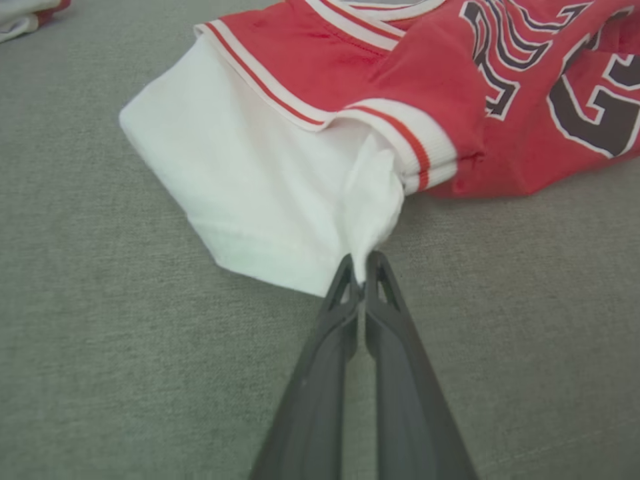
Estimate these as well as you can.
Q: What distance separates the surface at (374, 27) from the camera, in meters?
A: roughly 0.202m
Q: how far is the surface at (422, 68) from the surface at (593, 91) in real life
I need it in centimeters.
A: roughly 11.2cm
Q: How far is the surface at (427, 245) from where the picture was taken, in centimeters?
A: roughly 14.0cm
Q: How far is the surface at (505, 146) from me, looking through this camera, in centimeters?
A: roughly 14.1cm
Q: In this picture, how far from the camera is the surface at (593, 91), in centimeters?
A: roughly 15.9cm
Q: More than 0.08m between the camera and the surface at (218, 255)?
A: yes
